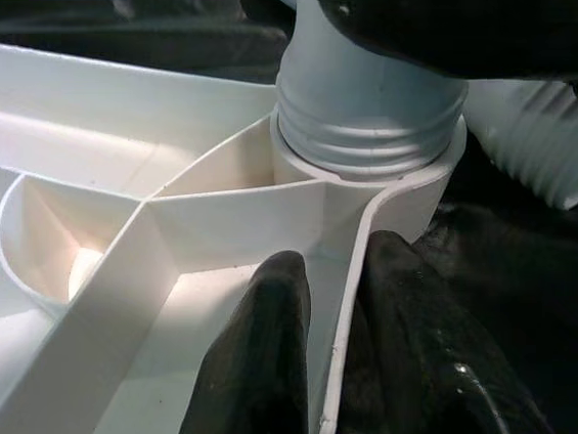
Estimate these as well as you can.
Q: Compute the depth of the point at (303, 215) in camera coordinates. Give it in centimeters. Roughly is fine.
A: It's roughly 11 cm from the lens.
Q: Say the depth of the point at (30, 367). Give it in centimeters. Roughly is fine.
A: Roughly 9 cm from the viewpoint.
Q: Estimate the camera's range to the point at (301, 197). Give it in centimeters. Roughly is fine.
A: I'd say 11 cm.
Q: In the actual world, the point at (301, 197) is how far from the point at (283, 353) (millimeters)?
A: About 53 mm apart.
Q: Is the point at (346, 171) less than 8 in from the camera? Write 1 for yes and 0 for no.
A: 1
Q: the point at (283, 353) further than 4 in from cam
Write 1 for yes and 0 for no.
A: 0
